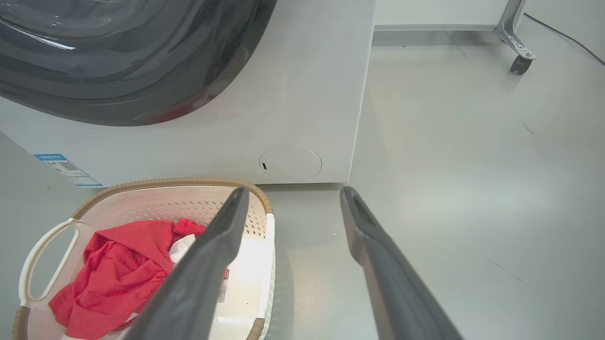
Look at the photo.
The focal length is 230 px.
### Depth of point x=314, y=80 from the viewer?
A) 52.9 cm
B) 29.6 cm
B

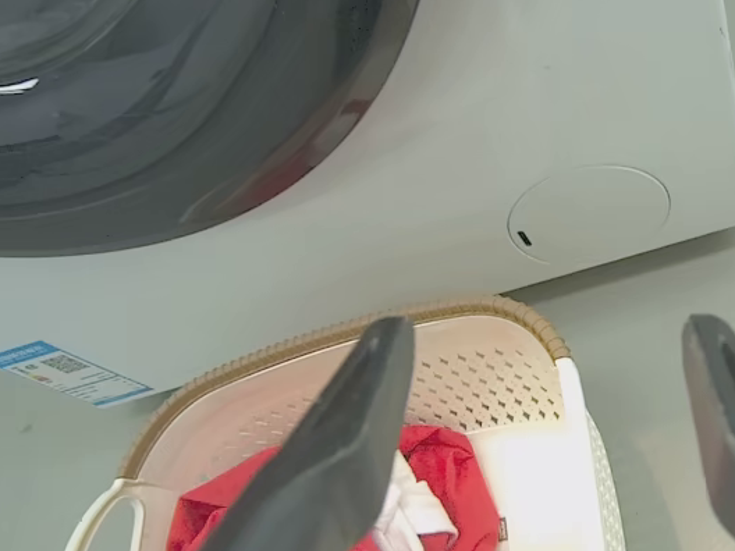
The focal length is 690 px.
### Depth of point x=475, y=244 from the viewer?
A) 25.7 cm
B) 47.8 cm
B

